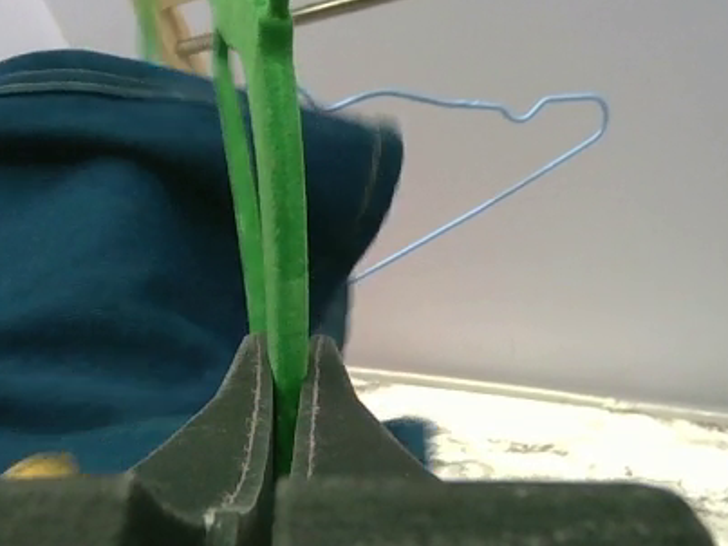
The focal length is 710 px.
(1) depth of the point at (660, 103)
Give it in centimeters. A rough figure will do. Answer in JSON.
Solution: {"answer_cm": 63}
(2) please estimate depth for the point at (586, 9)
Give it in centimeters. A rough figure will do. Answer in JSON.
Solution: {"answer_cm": 62}
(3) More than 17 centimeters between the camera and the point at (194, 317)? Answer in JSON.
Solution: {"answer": true}
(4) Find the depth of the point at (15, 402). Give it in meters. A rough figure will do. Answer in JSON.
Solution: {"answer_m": 0.21}
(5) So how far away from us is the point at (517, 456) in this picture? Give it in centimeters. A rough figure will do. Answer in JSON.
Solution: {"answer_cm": 81}
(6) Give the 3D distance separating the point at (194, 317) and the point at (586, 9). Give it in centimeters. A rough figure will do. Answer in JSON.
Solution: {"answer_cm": 51}
